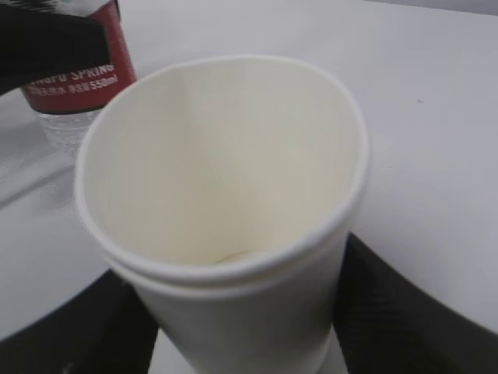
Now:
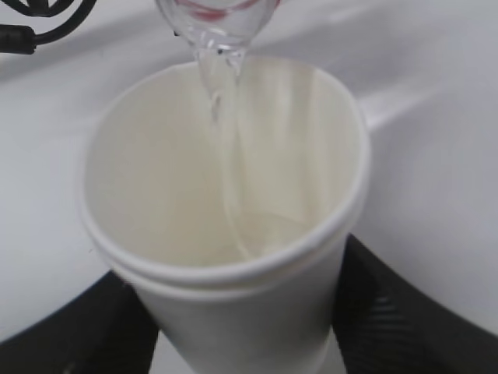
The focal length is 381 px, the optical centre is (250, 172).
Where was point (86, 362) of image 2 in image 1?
on the gripper
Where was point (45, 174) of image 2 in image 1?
out of view
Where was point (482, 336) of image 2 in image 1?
on the gripper
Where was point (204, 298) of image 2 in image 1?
moved
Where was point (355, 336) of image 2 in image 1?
on the gripper
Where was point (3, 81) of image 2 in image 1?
out of view
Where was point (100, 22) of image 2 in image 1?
out of view
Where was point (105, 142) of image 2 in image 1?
moved
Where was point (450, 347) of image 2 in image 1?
on the gripper
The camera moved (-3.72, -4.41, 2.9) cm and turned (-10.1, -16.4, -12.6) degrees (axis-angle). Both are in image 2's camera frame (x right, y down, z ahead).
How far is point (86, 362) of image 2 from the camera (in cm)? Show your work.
In image 1: it moves with the camera, so can't triangulate
Depth by eye ≈ 6.2 cm
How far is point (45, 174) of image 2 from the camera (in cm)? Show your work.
In image 1: out of view, so can't triangulate
Depth by eye ≈ 25.4 cm
